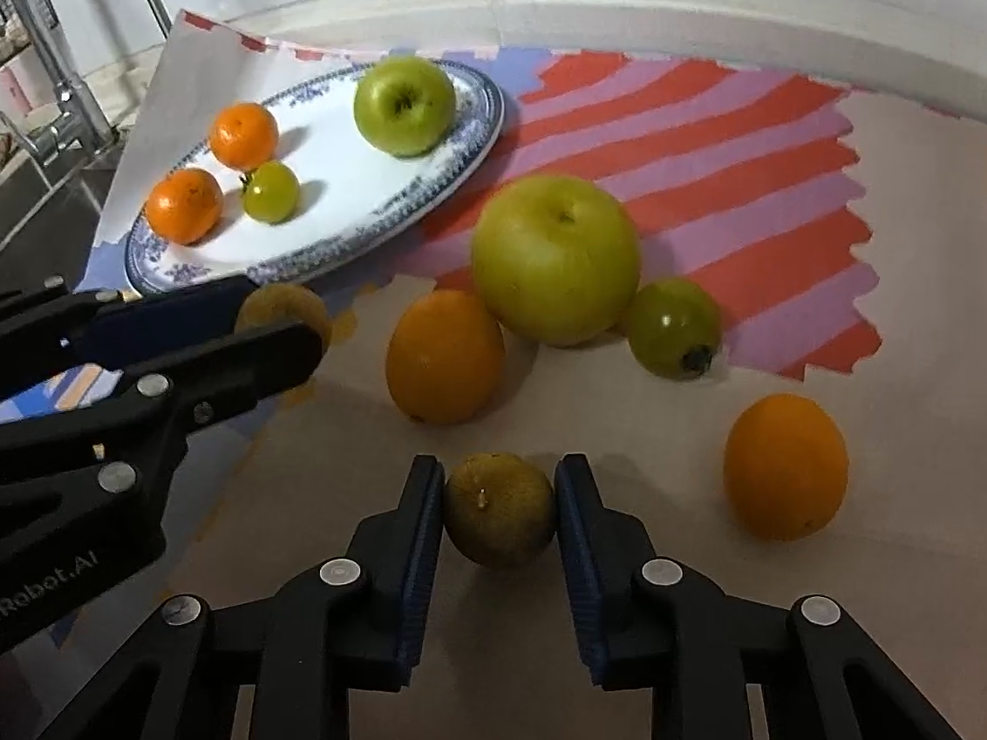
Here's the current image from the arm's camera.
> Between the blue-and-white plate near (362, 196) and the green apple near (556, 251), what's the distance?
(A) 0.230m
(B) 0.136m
(B)
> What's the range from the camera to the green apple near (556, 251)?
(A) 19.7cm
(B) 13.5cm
(B)
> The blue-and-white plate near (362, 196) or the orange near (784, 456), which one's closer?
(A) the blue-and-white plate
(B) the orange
(B)
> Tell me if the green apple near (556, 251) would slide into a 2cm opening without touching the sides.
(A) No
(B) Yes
(A)
